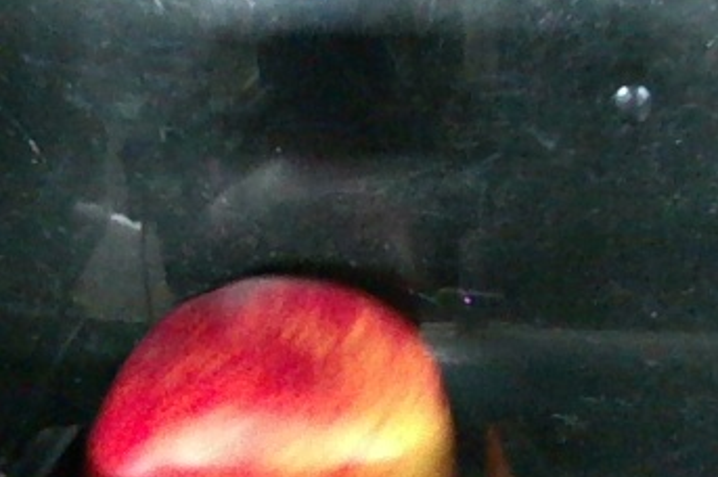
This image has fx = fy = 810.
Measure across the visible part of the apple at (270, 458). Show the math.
True size ≈ 6.7 cm
Endpoints: (86, 458), (453, 458)
Size in the image = 453 - 86 = 367 px
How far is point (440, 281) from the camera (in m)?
0.191
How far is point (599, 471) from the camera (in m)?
0.206
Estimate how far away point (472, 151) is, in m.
0.181
